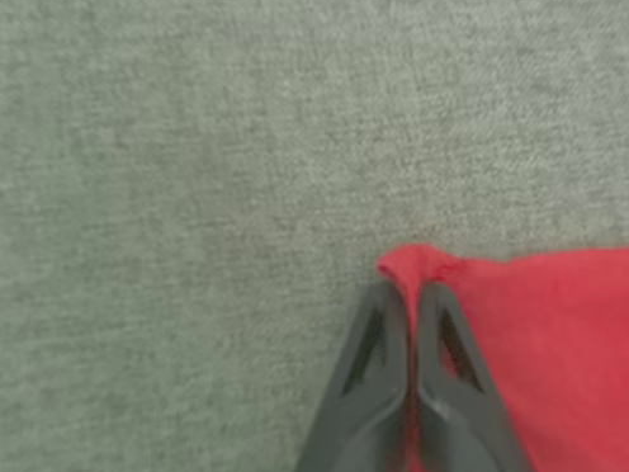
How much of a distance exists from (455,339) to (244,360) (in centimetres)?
3.0

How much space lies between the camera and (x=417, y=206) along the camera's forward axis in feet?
0.315

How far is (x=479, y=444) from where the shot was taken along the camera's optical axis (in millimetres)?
69

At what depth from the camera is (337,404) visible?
77 millimetres

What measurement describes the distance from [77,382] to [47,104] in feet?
0.137

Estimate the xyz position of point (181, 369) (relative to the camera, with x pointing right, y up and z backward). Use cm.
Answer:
(-1.8, -1.9, -8.8)

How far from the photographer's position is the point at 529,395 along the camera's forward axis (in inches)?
3.54

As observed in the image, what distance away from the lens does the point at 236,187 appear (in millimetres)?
95

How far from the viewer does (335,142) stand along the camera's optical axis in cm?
9.8

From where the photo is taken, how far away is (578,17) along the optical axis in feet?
0.352

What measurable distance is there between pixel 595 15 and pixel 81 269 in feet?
0.315

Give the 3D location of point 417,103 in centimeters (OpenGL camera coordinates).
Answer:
(1.7, 2.2, -10.1)

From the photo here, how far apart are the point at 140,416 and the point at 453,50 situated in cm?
7.6

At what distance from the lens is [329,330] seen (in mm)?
90

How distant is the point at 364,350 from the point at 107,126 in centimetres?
5.1

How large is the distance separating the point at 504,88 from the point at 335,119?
1.16 inches

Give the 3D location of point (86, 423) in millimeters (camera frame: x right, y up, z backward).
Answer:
(-31, -26, -86)

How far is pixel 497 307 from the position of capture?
0.093 m
